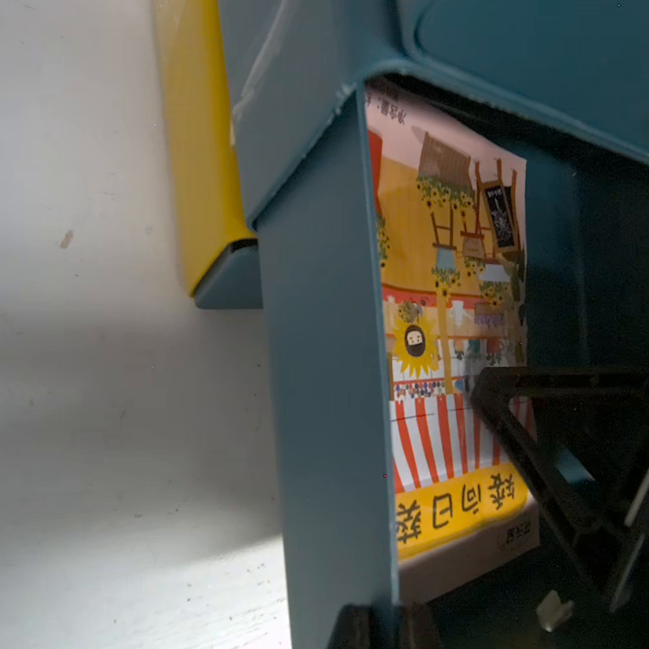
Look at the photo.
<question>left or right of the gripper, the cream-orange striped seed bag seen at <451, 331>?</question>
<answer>Right, I think.</answer>
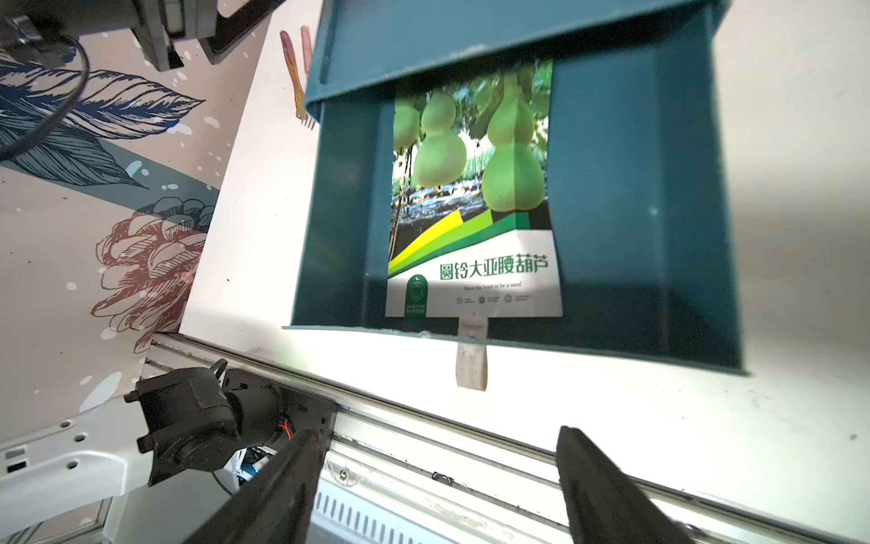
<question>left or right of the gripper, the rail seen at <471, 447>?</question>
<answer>Right, I think.</answer>
